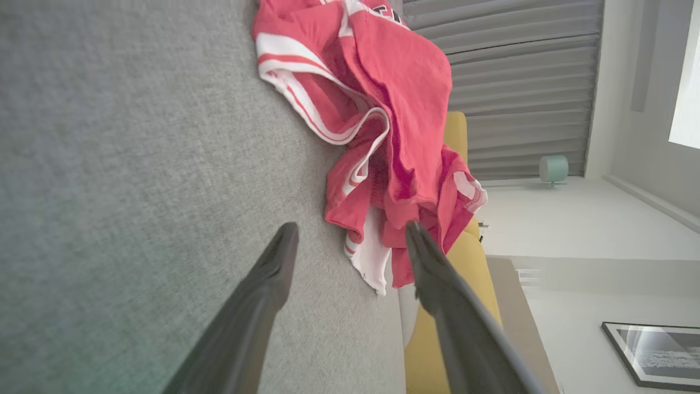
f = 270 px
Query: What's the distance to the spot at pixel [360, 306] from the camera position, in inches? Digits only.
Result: 9.7
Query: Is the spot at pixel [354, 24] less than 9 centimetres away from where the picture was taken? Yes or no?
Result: no
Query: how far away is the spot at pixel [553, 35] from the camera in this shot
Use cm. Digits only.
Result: 278.2
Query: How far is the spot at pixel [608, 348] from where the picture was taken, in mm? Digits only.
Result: 1382
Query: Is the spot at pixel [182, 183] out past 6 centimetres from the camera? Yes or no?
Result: yes
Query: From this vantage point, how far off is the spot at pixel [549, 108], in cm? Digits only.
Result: 304.4
